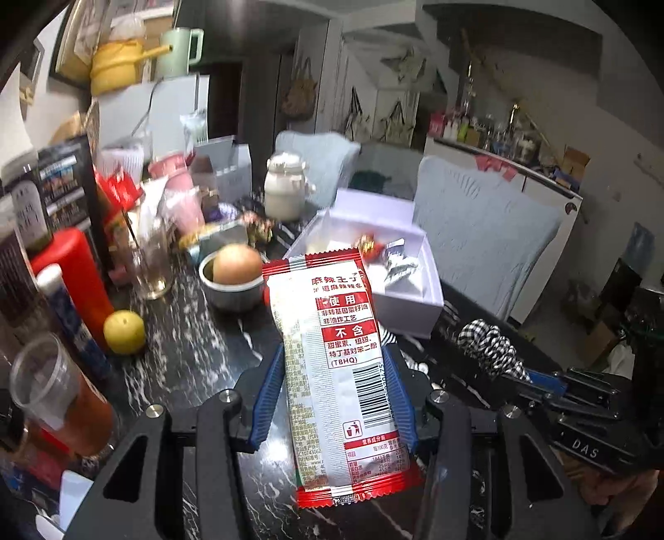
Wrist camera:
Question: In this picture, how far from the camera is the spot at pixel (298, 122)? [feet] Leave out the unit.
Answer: 6.9

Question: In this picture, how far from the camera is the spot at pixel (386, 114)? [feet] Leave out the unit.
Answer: 7.0

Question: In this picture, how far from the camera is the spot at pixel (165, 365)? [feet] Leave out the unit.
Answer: 0.8

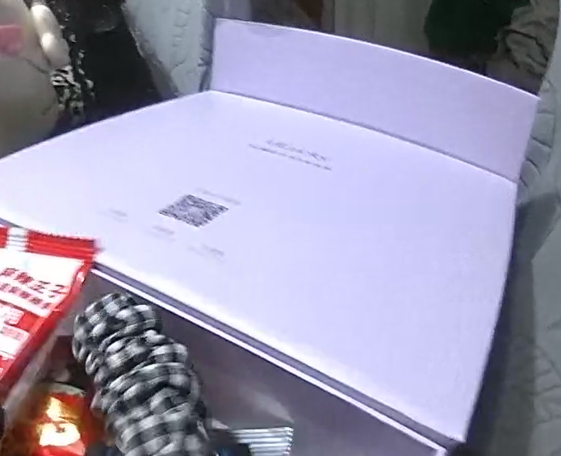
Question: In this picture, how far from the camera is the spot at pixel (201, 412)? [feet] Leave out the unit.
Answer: 0.4

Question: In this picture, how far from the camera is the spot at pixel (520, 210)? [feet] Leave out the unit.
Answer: 1.1

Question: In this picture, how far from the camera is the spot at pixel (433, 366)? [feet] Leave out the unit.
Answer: 0.4

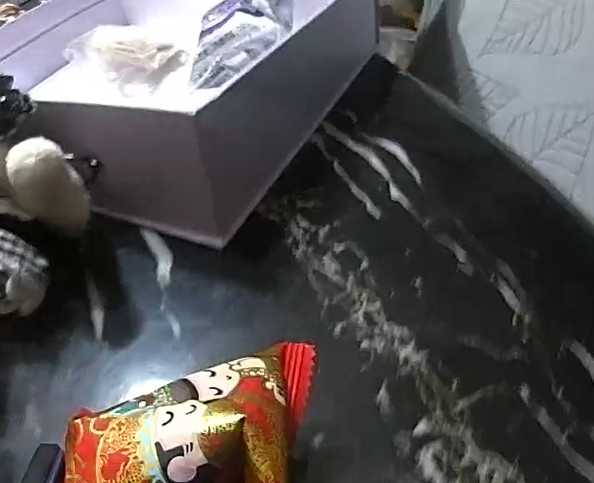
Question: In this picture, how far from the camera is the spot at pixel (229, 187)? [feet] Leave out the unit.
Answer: 0.6

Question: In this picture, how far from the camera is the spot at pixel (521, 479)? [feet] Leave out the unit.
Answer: 0.4

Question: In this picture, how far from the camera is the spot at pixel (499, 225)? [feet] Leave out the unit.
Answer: 0.7

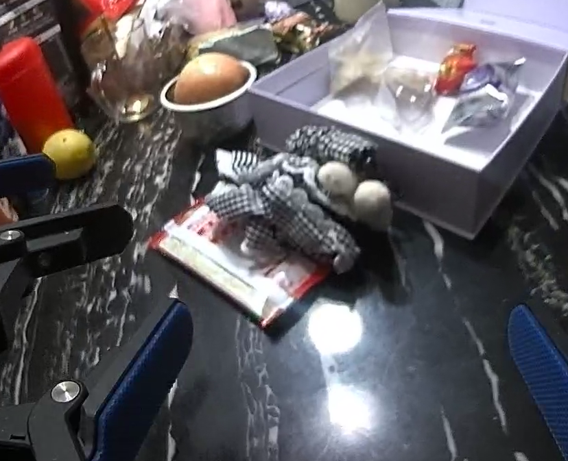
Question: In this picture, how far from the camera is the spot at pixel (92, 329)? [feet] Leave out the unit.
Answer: 0.9

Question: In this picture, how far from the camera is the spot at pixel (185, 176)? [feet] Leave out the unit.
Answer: 1.3

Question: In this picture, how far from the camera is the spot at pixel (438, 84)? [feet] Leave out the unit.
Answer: 1.3

